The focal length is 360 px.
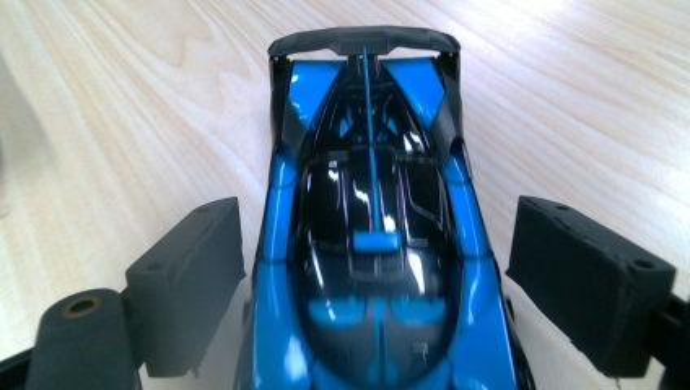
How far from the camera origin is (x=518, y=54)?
0.174 m

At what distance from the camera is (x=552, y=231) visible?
0.075 m

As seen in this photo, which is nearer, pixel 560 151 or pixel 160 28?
pixel 560 151

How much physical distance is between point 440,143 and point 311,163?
0.040m

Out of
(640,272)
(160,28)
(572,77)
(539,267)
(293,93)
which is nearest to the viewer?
(640,272)

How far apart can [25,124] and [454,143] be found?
0.601 feet

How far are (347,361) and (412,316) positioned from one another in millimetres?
18

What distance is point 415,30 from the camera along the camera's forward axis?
4.95 inches

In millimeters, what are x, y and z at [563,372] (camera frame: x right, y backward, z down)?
(62, -100, 51)

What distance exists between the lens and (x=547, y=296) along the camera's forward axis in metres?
0.077

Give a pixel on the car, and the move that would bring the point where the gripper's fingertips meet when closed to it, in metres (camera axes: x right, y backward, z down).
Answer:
(370, 163), offset (-0.002, 0.012, -0.015)

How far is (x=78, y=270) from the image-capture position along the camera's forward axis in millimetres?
119

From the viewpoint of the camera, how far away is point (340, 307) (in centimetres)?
8.5

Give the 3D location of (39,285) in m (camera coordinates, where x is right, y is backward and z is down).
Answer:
(-0.101, -0.117, 0.030)

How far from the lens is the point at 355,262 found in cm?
8.8

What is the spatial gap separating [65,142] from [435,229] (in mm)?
158

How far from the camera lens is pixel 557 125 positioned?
5.86 inches

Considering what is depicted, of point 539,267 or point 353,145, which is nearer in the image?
point 539,267
